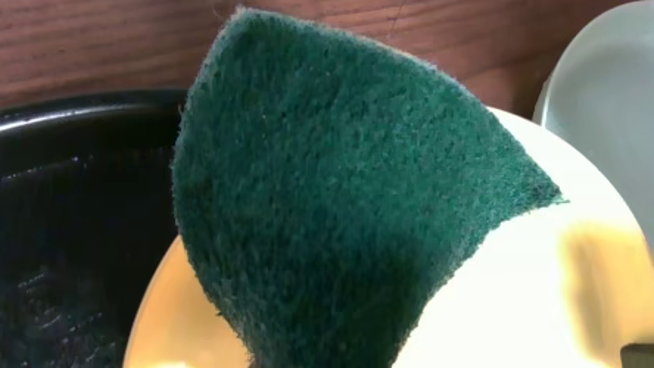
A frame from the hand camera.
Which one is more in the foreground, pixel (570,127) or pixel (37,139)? pixel (37,139)
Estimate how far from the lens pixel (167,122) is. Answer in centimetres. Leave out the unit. 16.8
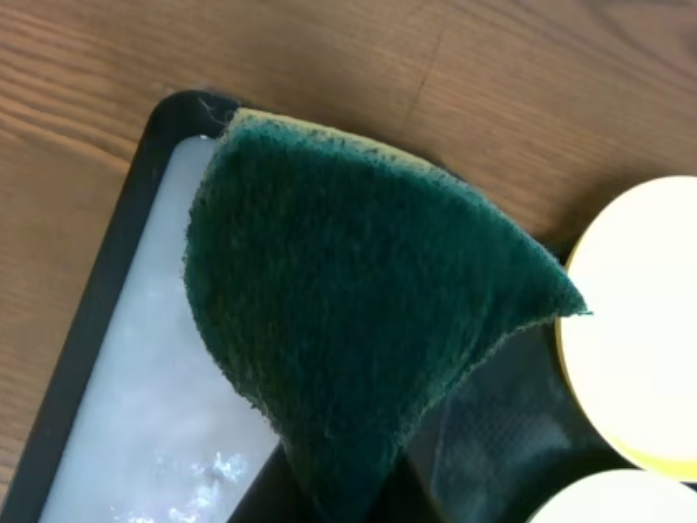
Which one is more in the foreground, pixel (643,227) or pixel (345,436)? pixel (345,436)
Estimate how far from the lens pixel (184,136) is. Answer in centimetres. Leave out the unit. 31.4
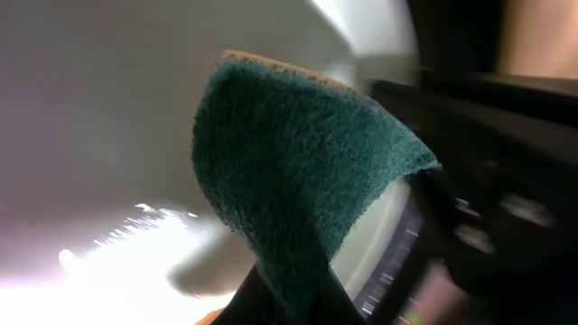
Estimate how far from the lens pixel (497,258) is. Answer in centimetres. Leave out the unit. 8.0
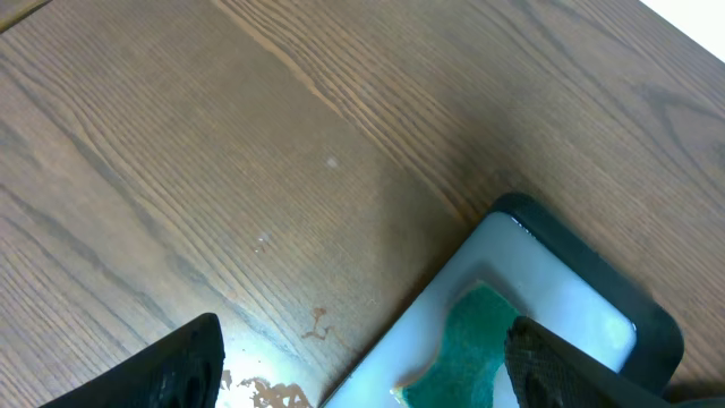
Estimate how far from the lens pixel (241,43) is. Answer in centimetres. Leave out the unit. 37.0
